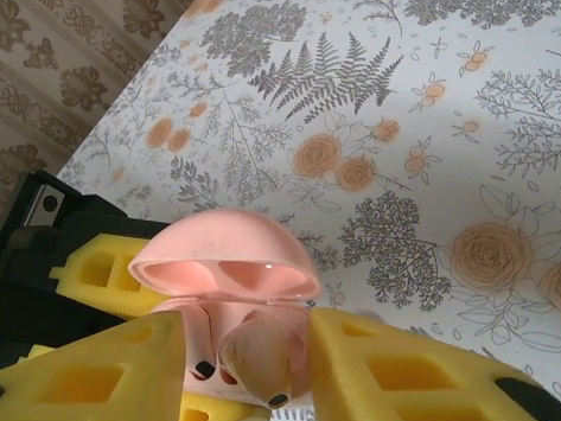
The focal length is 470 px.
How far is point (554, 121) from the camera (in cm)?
27.2
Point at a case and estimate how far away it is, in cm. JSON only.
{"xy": [214, 326], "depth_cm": 10.7}
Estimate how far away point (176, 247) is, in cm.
10.5
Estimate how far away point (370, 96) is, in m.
0.367
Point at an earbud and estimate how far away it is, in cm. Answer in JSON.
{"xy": [273, 362], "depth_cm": 8.9}
